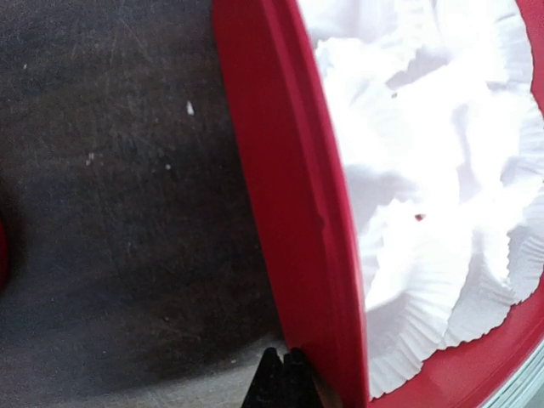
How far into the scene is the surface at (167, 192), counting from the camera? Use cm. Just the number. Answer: 9
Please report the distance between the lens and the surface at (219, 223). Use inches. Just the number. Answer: 4
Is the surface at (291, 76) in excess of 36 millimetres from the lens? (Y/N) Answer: Y
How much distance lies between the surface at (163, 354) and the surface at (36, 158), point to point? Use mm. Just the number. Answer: 88
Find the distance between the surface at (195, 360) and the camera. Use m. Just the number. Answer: 0.10
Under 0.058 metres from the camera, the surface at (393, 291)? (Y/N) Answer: N
